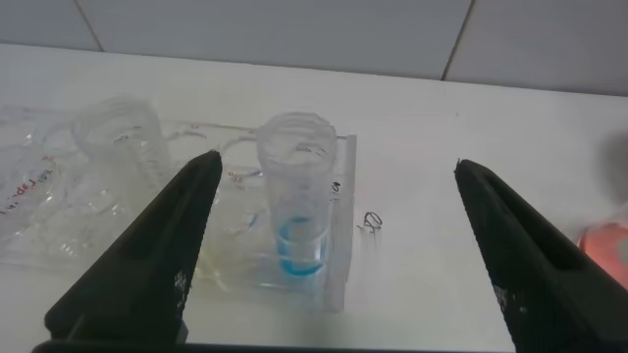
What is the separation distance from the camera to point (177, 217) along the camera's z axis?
86mm

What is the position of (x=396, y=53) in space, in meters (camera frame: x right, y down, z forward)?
(0.091, -0.135, 0.338)

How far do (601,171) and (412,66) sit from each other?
19.8 cm

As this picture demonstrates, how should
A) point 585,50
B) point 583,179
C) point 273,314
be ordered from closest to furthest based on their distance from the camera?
1. point 273,314
2. point 583,179
3. point 585,50

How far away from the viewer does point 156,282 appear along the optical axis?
0.07 meters

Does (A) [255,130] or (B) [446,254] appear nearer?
(B) [446,254]

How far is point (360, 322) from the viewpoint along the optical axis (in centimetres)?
19.4

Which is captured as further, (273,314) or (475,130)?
(475,130)

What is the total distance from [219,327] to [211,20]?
29.7 cm

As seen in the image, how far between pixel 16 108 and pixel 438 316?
413 mm

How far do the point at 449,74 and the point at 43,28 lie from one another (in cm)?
46.2

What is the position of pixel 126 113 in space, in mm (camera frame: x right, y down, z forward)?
(-79, -29, 135)

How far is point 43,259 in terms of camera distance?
0.21 metres

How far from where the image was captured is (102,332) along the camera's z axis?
0.198ft

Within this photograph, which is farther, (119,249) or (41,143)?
(41,143)

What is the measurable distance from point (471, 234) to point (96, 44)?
44.0cm

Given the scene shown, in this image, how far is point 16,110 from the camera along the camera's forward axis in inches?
12.03

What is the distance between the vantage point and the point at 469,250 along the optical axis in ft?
0.74

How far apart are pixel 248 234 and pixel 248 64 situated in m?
0.23

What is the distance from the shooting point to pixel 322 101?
326 mm

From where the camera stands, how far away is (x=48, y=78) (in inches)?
13.32

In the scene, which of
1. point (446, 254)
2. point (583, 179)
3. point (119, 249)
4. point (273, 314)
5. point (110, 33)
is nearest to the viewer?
point (119, 249)

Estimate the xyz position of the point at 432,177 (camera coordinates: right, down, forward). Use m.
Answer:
(0.101, -0.002, 0.266)
